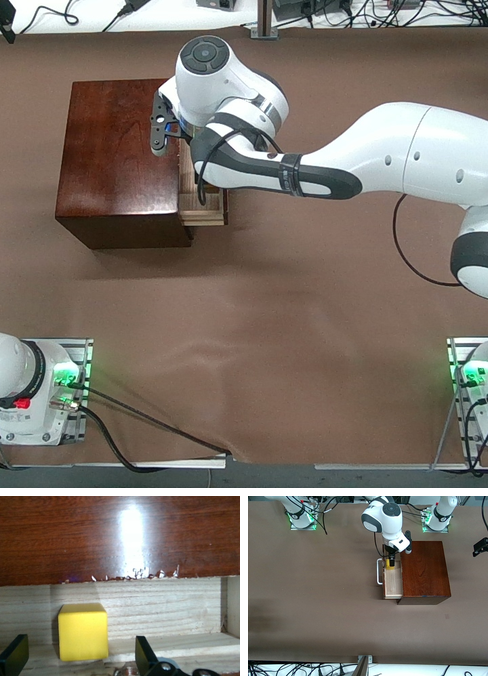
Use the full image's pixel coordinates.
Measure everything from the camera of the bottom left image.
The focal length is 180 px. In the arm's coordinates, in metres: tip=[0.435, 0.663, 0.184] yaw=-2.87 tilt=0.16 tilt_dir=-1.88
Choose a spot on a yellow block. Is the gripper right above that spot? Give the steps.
Yellow block: pixel (83, 632)
Where the gripper would land: (83, 633)
Offset right in the image ~ 0.000 m
Offset up in the image ~ 0.001 m
Image right, in the arm's axes = (cos(yaw), sin(yaw)) = (cos(-2.87), sin(-2.87)) = (-0.963, -0.268)
Image up, in the arm's axes = (-sin(yaw), cos(yaw)) = (0.268, -0.963)
Move = offset right * image right + offset up * image up = 0.000 * (-0.963, -0.268) + 0.001 * (0.268, -0.963) = (0.000, -0.001) m
New position = tip + move = (0.435, 0.663) + (0.000, -0.001) = (0.435, 0.662) m
Distance to move = sqrt(0.000**2 + (-0.001)**2) = 0.001 m
Lined up (within 0.02 m)? 0.001 < 0.02, so yes
